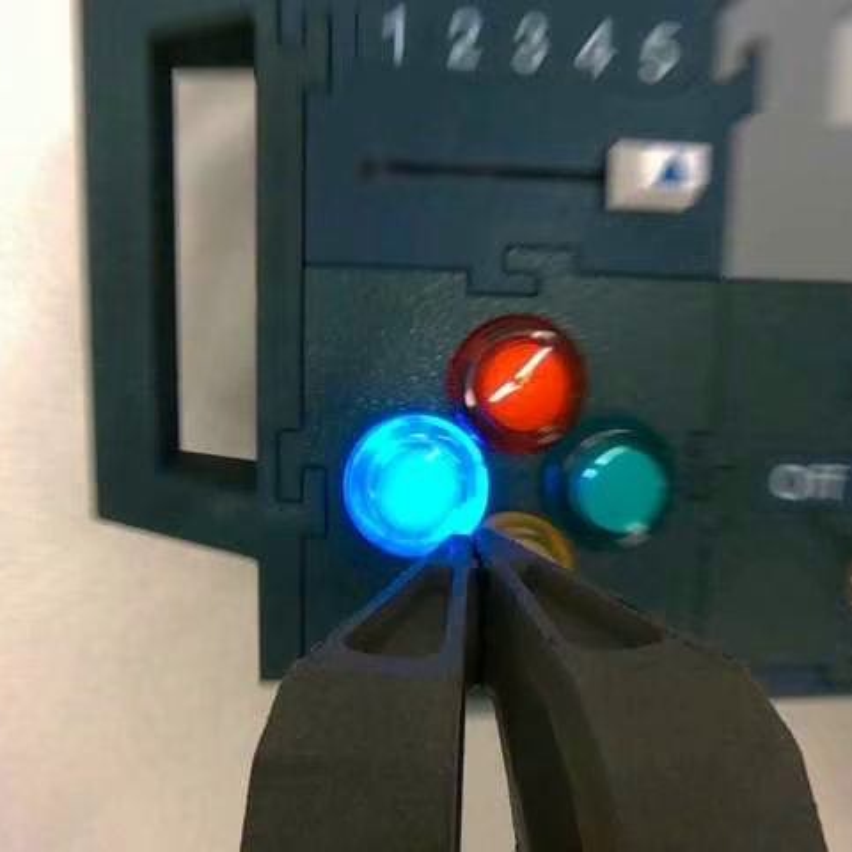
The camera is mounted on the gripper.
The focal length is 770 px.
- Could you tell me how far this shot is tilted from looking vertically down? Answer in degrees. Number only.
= 11
